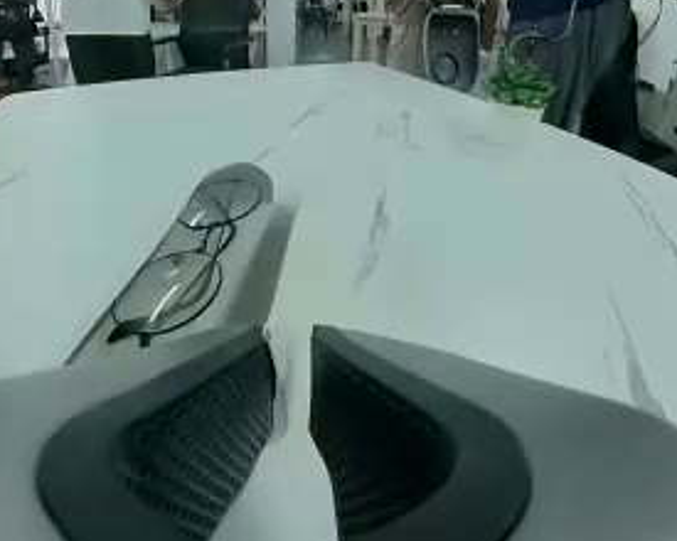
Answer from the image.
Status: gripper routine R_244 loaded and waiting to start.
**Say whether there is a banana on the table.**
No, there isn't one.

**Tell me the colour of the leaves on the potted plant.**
The leaves are green.

**Report the point-to-point distance between the small plant at (x=515, y=87) and pixel (x=200, y=134). I need it in centimeters. A rough figure will do.**
33

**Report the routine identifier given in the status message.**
The routine identifier is R_244.

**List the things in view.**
In view are a pair of glasses on a case-like object, a marbled white table, a potted plant, chairs, people in the background and the gripper's two dark fingers.

**camera to the small plant at (x=515, y=87) distance pls
I need it in centimeters. A rough figure will do.**
33

